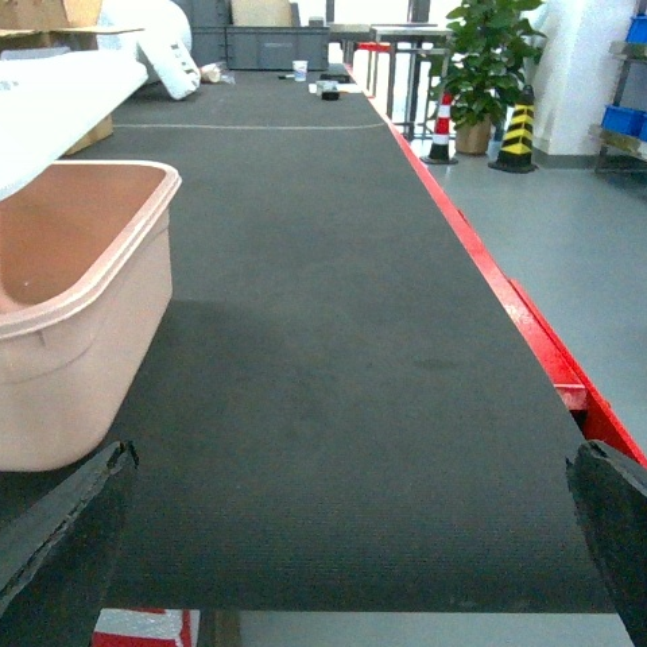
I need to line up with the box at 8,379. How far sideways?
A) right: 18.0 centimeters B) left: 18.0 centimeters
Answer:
B)
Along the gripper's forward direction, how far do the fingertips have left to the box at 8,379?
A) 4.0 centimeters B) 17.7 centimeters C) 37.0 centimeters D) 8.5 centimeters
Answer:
B)
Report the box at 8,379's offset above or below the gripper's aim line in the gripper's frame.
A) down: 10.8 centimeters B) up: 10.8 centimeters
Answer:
A)
